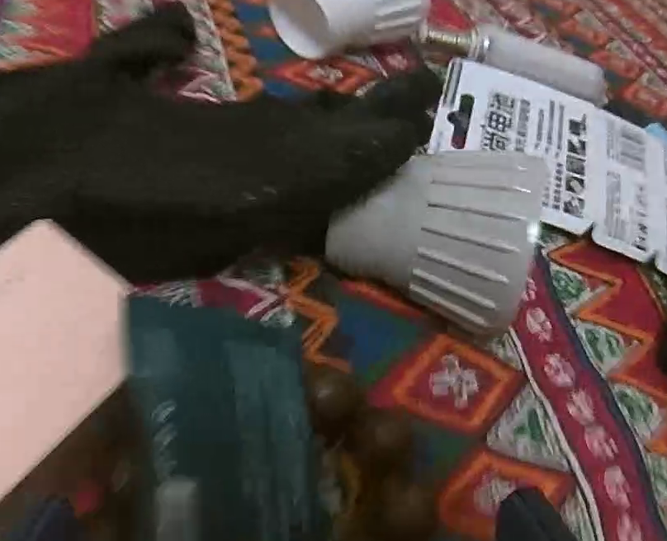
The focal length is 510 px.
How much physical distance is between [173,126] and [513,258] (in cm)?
11.6

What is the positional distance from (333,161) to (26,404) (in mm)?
110

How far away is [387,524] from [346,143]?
0.363 ft

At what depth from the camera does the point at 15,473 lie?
0.288 feet

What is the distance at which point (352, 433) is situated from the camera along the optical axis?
5.17 inches

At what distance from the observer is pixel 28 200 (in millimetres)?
143

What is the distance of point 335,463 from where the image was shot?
13.0 cm

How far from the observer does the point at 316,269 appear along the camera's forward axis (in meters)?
0.18

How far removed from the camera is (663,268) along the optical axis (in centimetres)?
20.0

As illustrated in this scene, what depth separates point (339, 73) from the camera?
26.7cm

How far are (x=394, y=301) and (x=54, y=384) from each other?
110 millimetres

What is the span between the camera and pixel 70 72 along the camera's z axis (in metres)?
0.18

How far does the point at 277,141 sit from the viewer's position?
16.4 cm

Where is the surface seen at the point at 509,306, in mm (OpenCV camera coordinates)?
(52, 10, 146)

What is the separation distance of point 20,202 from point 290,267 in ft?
0.31

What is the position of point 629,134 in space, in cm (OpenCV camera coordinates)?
(15.5, -7.3, 23.3)

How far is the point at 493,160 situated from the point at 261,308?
0.09m

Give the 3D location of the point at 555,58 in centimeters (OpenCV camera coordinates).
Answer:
(12.6, -12.0, 25.6)

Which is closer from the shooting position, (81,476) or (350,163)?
(81,476)
